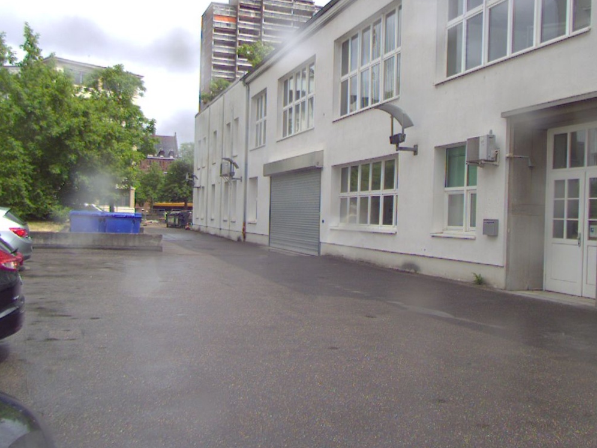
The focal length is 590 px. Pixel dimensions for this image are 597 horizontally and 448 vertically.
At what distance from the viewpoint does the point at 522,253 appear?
12494 mm

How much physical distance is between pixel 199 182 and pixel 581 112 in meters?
35.1

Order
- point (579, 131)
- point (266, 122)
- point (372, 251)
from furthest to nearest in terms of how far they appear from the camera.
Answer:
point (266, 122) > point (372, 251) > point (579, 131)

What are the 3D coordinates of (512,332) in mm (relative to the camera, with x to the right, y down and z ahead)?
(4386, 2148, 12455)

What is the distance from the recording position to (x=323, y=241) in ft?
70.7

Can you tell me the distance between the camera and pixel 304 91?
24.2m

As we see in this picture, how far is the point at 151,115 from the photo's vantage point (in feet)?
191

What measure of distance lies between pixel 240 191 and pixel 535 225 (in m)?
21.3

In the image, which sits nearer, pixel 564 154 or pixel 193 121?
pixel 564 154

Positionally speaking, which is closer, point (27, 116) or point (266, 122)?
point (27, 116)

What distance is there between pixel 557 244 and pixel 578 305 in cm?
243

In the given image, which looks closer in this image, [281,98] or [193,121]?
[281,98]

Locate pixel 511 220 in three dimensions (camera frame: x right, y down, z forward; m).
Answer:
(4.38, -0.07, 12.44)

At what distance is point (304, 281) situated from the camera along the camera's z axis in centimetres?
1240

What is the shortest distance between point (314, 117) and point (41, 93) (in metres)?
12.4

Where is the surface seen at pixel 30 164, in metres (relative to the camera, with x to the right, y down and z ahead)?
(-12.48, -2.67, 26.88)

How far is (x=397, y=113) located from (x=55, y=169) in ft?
56.2

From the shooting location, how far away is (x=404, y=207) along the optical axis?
633 inches

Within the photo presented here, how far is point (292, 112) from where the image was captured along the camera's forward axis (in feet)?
84.5

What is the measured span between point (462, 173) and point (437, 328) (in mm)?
3721

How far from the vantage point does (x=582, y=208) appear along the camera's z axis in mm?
11579

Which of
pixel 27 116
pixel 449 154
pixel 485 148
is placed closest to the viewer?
pixel 485 148

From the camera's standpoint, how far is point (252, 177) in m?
31.8
